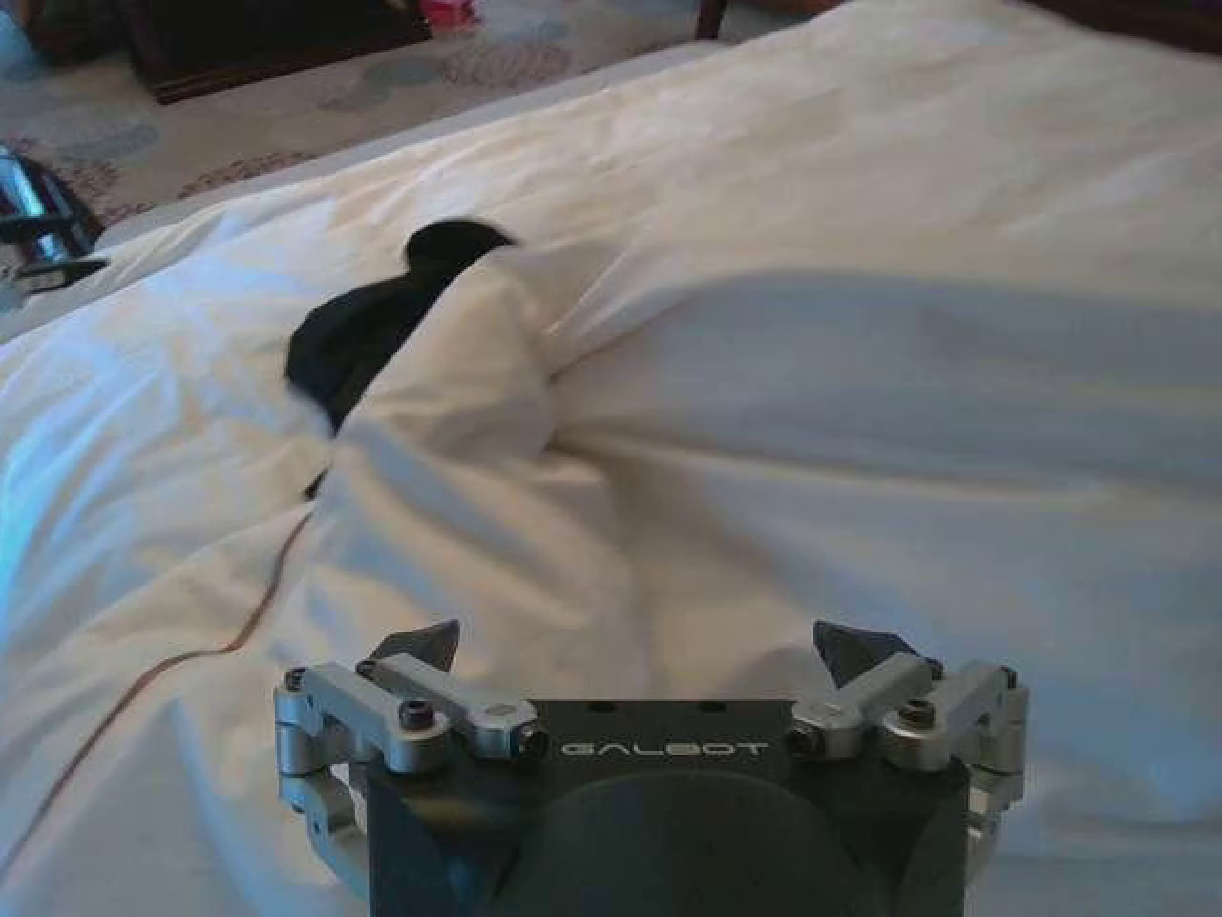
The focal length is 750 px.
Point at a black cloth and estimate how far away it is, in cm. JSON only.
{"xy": [354, 333], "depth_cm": 66.0}
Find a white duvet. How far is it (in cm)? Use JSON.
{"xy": [846, 339], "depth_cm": 34.5}
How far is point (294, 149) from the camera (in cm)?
245.0
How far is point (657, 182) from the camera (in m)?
0.915
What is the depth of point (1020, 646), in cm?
30.3
